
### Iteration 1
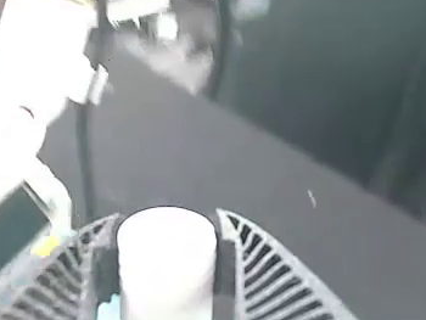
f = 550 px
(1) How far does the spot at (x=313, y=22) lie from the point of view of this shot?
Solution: about 711 mm
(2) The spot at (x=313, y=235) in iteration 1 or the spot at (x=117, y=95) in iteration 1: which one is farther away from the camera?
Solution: the spot at (x=117, y=95) in iteration 1
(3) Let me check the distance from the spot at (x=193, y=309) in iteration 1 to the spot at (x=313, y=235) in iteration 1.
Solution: about 359 mm

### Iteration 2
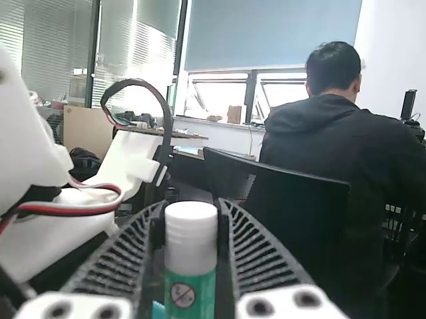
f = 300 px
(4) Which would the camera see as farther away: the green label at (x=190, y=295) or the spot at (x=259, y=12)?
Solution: the spot at (x=259, y=12)
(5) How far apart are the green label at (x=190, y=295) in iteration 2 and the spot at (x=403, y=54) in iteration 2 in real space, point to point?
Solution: about 2493 mm
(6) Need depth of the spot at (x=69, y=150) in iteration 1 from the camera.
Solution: about 514 mm

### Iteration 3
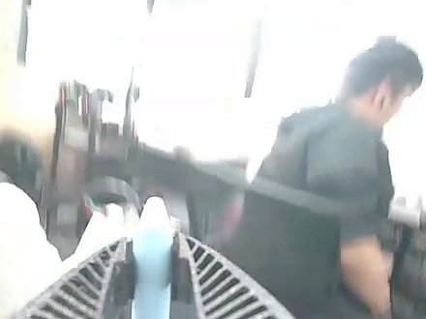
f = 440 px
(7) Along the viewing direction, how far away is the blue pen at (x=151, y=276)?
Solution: about 121 mm
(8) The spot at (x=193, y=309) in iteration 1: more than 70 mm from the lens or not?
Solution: yep
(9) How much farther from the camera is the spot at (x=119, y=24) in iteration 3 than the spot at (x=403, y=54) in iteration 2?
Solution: 931 mm
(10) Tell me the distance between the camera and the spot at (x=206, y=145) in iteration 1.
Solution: about 549 mm
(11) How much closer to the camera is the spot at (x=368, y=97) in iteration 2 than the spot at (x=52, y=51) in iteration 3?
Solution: 728 mm
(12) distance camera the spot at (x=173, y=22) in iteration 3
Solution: about 2964 mm
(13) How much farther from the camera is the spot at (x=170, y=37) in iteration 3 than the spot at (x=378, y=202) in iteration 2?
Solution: 2233 mm
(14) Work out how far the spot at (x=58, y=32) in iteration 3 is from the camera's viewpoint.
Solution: about 2964 mm
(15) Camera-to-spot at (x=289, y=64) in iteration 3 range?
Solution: about 2614 mm
